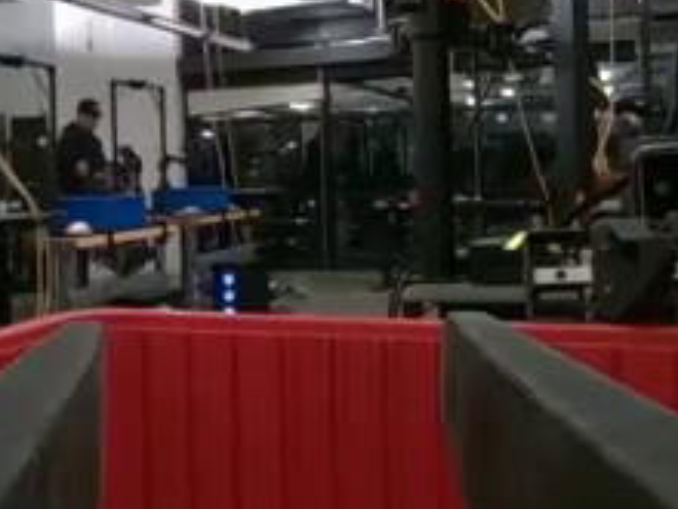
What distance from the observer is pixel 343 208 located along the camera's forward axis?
582.2cm

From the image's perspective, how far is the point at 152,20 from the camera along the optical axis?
5.638 m

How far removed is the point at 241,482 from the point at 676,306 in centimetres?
27.4

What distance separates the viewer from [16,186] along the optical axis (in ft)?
14.261

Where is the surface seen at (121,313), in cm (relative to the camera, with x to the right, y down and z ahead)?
(-14.2, 3.8, 63.8)

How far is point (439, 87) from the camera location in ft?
4.411

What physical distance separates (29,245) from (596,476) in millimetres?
4762

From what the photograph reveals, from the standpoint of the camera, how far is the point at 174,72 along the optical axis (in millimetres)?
5844

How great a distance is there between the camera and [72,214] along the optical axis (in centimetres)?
481.6

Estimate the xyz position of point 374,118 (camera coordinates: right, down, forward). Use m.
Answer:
(0.179, -0.787, 5.836)

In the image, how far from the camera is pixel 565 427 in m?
0.082

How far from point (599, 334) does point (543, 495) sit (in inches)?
19.35

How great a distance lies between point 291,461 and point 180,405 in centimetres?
7.7

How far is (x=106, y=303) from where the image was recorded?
4.881 m

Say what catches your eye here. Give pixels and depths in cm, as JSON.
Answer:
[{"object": "red bin", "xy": [260, 473], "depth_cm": 61.7}]
